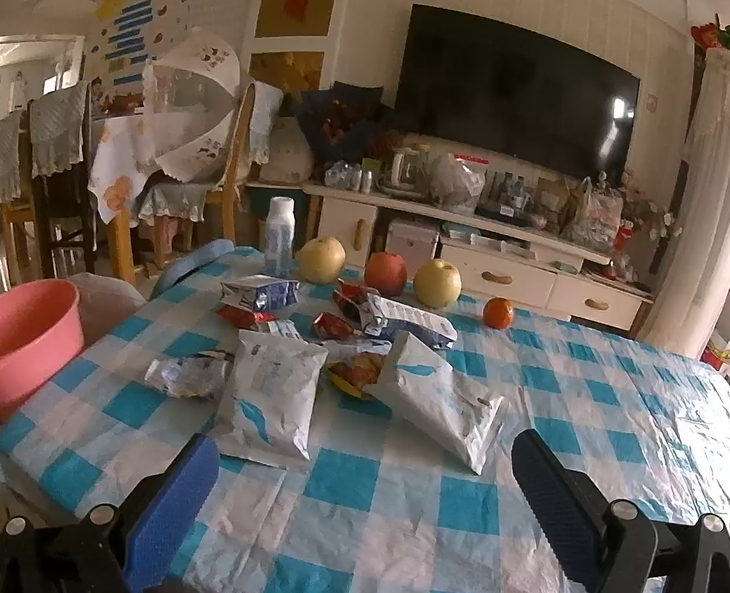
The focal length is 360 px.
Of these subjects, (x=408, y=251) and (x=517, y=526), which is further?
(x=408, y=251)

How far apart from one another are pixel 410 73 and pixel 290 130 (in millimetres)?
637

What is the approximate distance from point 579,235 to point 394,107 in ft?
3.439

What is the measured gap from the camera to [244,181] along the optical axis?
161.6 centimetres

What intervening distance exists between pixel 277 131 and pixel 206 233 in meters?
0.758

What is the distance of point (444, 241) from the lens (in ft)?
5.031

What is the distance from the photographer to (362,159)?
1.619 meters

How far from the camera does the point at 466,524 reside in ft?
0.793

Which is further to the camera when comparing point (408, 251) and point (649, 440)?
point (408, 251)

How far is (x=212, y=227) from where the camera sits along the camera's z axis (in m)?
2.000

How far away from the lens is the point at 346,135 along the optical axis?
1464mm

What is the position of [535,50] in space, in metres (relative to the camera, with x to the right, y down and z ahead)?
(0.803, -1.215, 1.315)

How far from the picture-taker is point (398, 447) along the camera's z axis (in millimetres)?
314

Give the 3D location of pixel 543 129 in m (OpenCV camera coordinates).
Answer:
(0.853, -0.832, 1.480)

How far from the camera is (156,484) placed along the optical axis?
0.070 metres

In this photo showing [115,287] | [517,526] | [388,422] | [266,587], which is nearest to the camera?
[266,587]

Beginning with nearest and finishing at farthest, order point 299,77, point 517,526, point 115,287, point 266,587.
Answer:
point 266,587, point 517,526, point 115,287, point 299,77

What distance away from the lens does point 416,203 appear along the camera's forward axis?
150.8 cm

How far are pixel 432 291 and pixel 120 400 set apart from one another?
0.466 meters

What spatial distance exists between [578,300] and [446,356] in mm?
1380

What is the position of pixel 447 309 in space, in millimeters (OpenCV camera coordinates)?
(137, 20, 598)

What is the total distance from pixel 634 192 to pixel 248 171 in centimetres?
199.8
